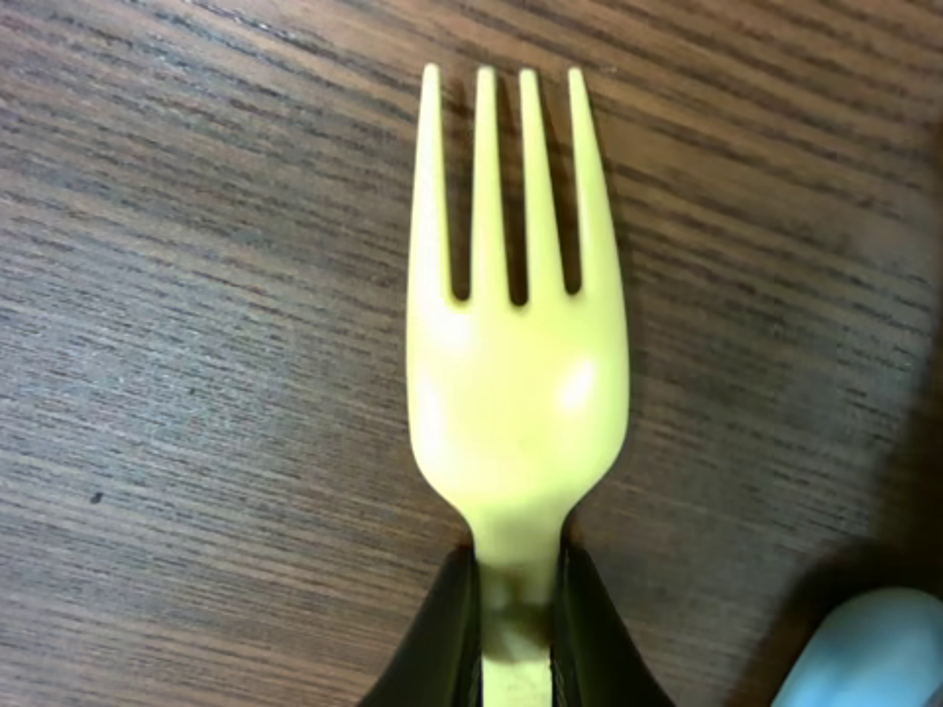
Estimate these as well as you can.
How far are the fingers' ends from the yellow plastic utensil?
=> 3.6 centimeters
